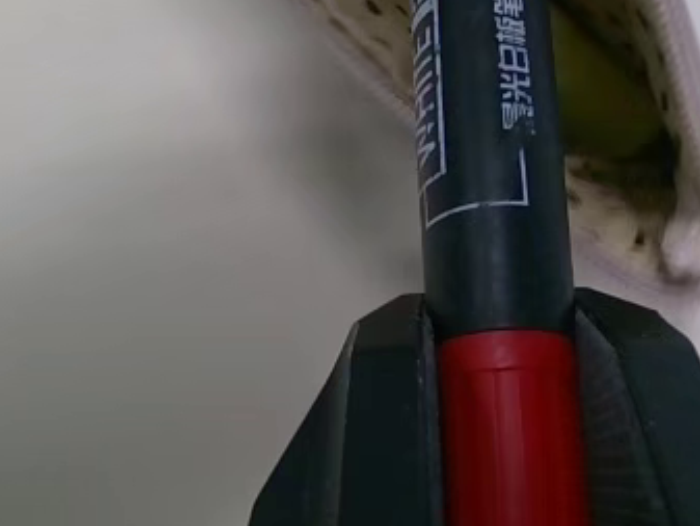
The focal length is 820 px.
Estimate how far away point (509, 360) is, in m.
0.086
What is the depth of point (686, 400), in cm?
7.1
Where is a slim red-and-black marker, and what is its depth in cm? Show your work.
Pixel: (489, 111)
Edges: (423, 230), (566, 219)
Size in the image = sqrt((566 - 423)^2 + (230 - 219)^2) = 143 px
Real size ≈ 1.7 cm
Depth = focal length * real size / size in the image = 820 * 1.7 / 143 = 9.7 cm
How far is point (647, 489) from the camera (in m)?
0.063
